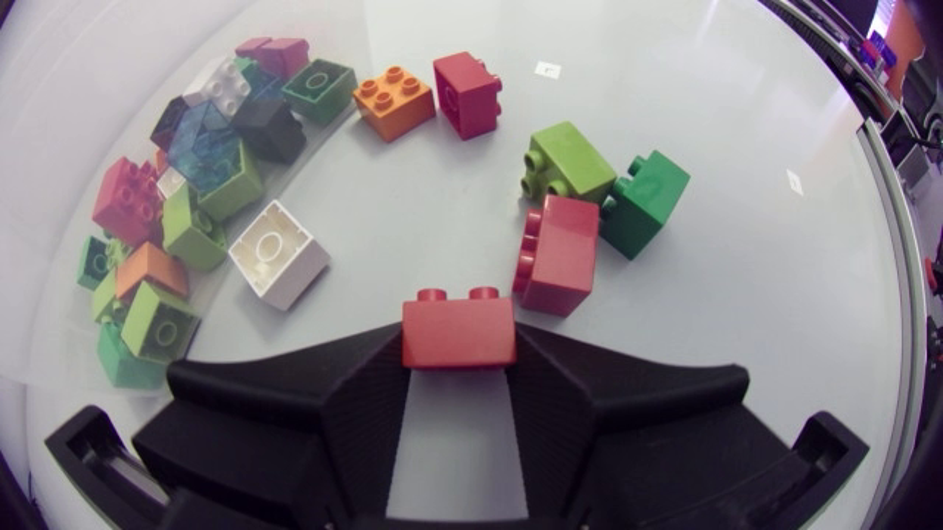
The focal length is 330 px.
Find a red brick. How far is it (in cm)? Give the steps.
Location: (458, 327)
Edges: (401, 329), (514, 326)
Size in the image = √((514 − 401)² + (329 − 326)²) = 113 px
Real size ≈ 3.2 cm
Depth = focal length × real size ÷ size in the image = 330 × 3.2 ÷ 113 = 9.3 cm
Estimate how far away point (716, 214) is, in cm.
13.3
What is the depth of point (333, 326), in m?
0.124
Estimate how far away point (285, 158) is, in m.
0.145
